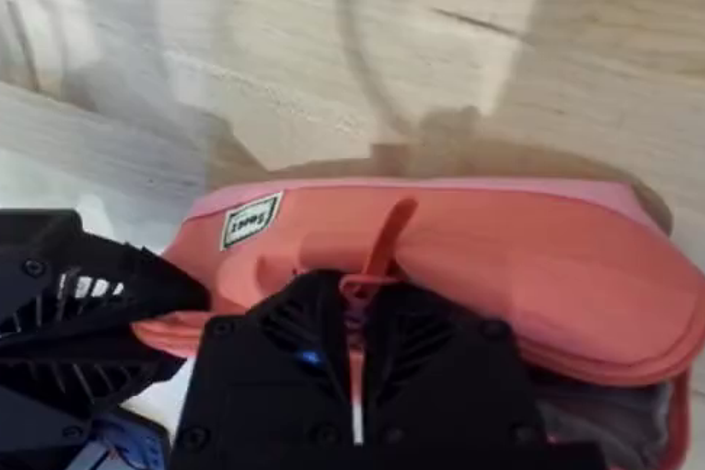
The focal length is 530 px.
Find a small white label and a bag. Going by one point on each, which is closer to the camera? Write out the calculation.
Small white label: pixel (248, 219), depth ≈ 23.2 cm
Bag: pixel (544, 251), depth ≈ 19.3 cm
Compare the depths: 19.3 < 23.2
Closer to the camera: bag
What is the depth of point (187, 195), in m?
0.287
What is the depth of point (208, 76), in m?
0.239
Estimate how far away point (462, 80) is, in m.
0.201
